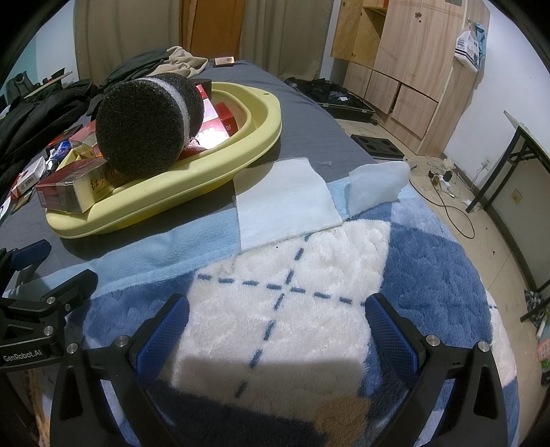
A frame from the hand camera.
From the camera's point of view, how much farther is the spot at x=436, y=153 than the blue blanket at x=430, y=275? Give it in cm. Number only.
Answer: 122.4
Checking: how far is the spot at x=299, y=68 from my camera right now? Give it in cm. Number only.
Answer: 125.9
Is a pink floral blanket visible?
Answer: no
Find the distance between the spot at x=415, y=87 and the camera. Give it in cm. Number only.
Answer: 107.3
